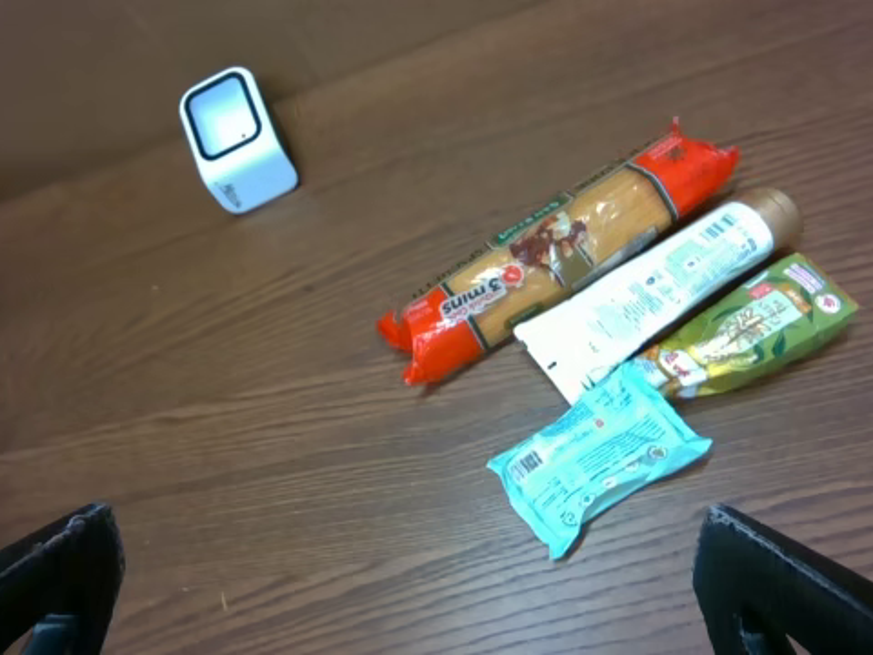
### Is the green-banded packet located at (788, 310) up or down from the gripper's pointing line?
Down

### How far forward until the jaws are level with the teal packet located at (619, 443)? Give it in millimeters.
255 millimeters

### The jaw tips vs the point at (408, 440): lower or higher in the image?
Lower

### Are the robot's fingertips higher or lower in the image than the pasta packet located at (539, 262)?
Lower

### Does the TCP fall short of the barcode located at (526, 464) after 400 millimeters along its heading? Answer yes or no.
No

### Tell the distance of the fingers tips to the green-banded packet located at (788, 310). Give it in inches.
15.0 inches

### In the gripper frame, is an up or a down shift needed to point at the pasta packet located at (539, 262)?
Down

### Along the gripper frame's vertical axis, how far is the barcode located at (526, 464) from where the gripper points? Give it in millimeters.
188 millimeters down

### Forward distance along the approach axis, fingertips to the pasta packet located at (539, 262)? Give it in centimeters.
37.5 centimeters

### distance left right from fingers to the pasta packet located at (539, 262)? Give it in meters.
0.103 meters right

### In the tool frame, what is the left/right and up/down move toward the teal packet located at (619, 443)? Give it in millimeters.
141 millimeters right and 164 millimeters down

